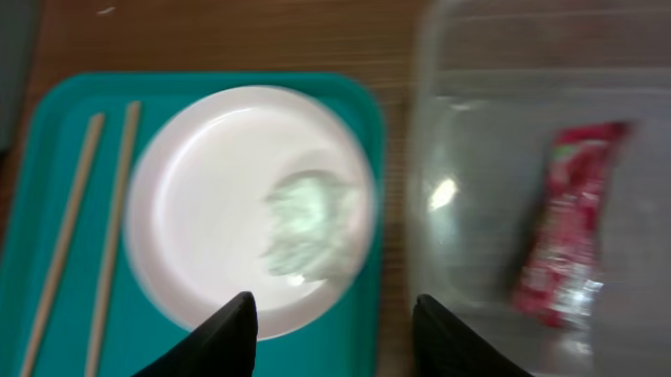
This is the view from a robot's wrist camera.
[request] Quick one: lateral offset from the jaws to the red wrapper?
[reply] 14.4 cm right.
[request] Tell me how much farther the gripper must advance to line up with the tray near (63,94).
[reply] 23.2 cm.
[request] Would you say the crumpled pale wad is less than 30 cm from the gripper's fingertips? (yes/no)
[reply] Yes.
[request] Operator question: is the tray to the gripper's left in this view? (yes/no)
[reply] Yes.
[request] Determine whether the plate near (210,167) or the chopsticks is closer to the gripper's fingertip.
[reply] The plate.
[request] What forward advance puts the fingertips level with the red wrapper?
[reply] 10.4 cm.
[request] Wrist camera view: which way, up or down, to aim the gripper at the tray?
[reply] Up.
